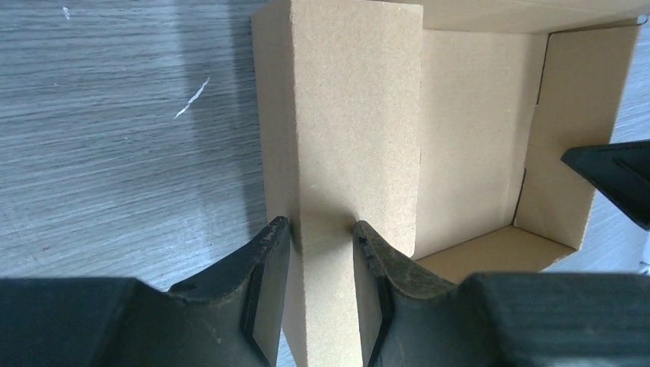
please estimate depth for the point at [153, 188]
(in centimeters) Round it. 17 cm
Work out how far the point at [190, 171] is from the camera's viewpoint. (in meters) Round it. 0.17 m
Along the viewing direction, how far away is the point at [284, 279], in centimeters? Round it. 13 cm
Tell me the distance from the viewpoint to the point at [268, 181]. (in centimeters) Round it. 18 cm
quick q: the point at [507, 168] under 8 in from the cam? nope
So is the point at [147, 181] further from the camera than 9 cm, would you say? yep
